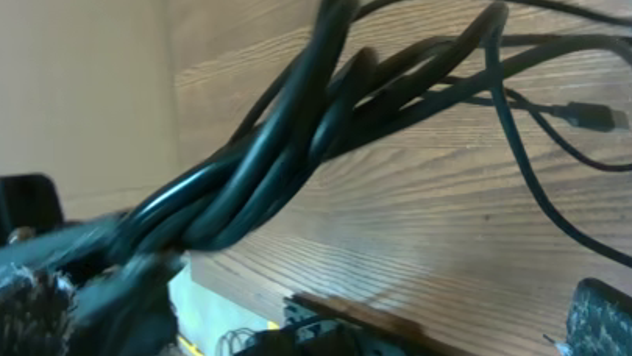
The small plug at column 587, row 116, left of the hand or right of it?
right
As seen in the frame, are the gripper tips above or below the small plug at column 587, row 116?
below
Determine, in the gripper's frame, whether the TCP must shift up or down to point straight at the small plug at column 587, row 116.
down
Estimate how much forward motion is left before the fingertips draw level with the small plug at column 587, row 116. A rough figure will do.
27 centimetres
